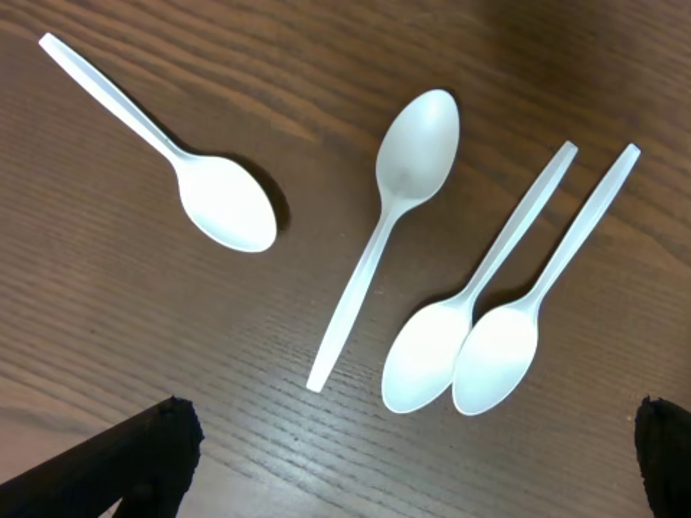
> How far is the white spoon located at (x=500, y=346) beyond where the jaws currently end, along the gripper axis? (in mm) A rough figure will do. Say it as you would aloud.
one hundred twenty-five millimetres
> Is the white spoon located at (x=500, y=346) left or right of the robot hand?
right
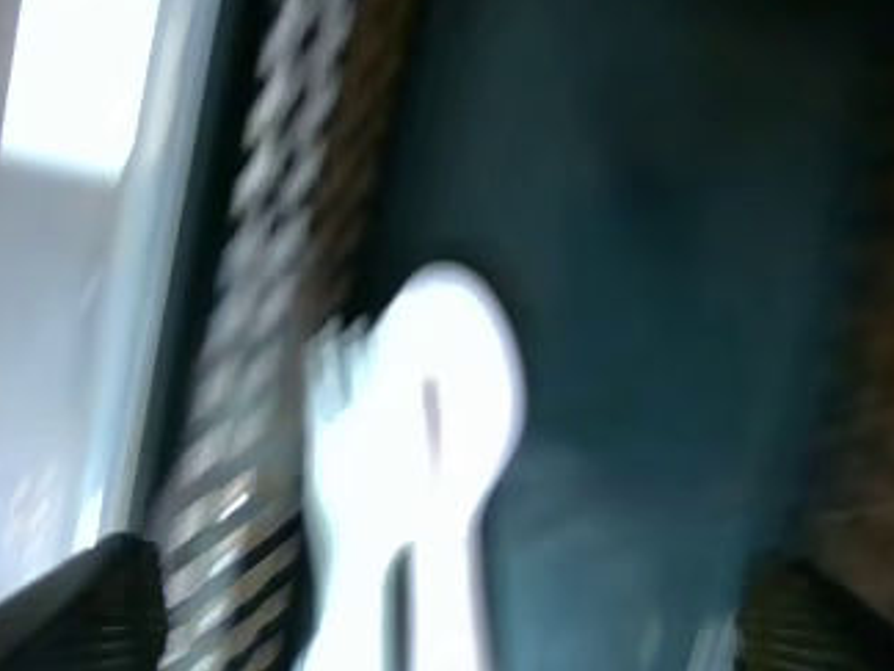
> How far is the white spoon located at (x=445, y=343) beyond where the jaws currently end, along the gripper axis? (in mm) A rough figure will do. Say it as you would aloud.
one hundred eighteen millimetres
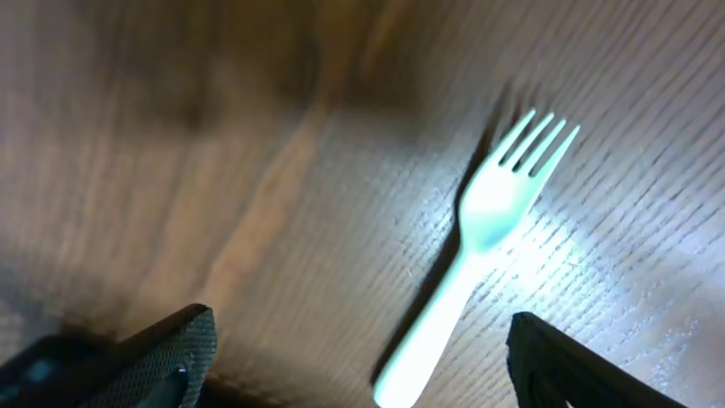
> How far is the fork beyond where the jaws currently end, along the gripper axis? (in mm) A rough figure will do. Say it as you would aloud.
sixty millimetres
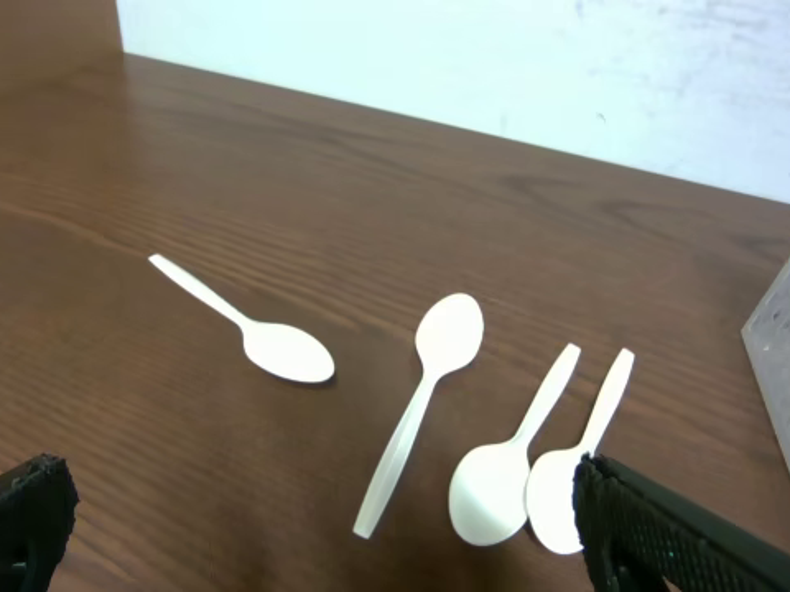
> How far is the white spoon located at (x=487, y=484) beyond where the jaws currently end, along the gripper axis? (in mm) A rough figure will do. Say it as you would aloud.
one hundred fourteen millimetres
